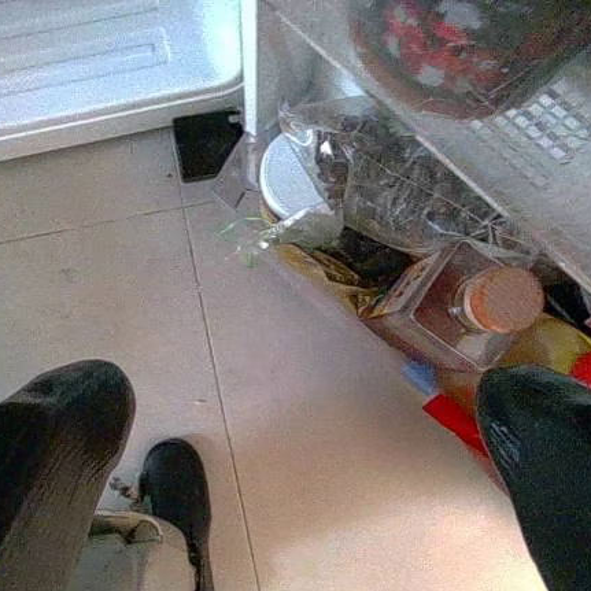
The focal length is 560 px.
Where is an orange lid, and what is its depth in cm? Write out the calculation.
Pixel: (505, 295)
Endpoints: (464, 299), (543, 299)
Apparent size = 543 - 464 = 79 px
Actual size ~ 5.6 cm
Depth = focal length * actual size / apparent size = 560 * 5.6 / 79 = 39.7 cm
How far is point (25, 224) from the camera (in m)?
0.712
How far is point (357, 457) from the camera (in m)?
0.650
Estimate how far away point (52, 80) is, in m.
0.633
